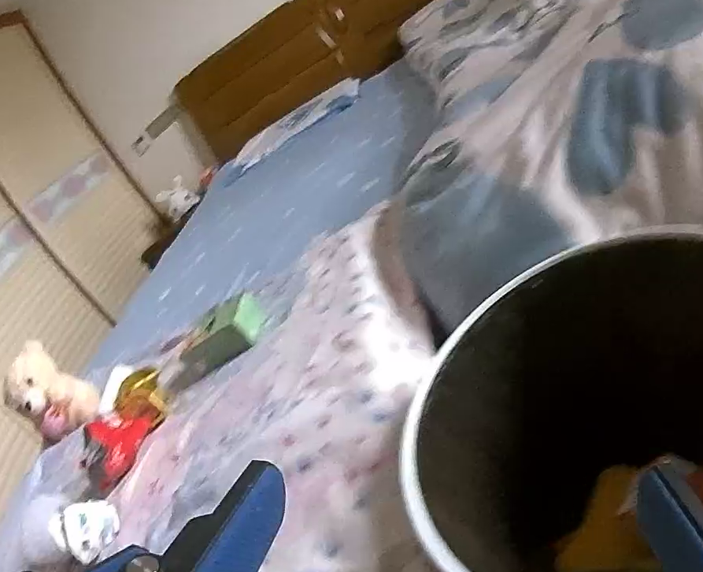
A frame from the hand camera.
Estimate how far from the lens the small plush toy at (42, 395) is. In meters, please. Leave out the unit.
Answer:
0.708
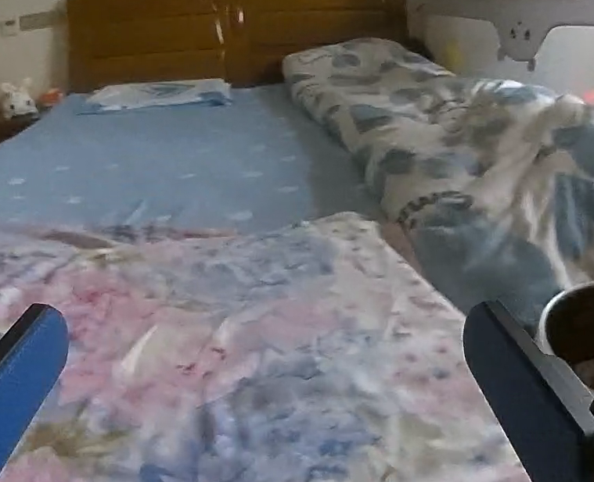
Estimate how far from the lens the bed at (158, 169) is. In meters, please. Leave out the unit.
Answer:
1.144
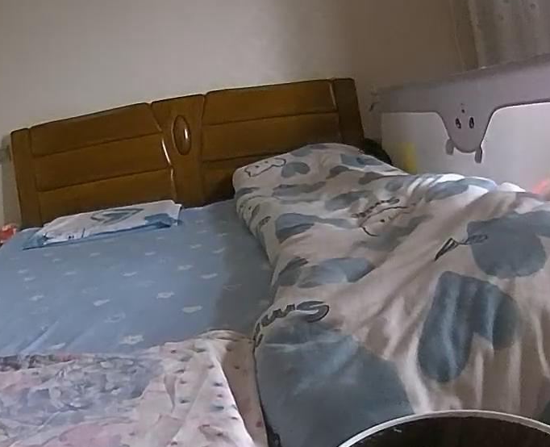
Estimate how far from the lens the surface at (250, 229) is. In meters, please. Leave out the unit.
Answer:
1.634
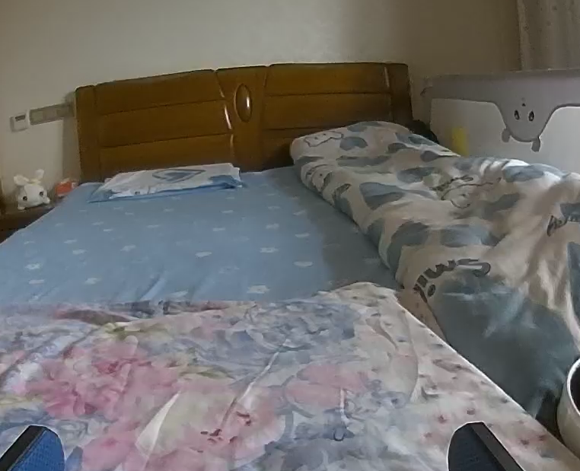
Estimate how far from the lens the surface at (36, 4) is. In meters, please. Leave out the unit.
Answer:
2.185
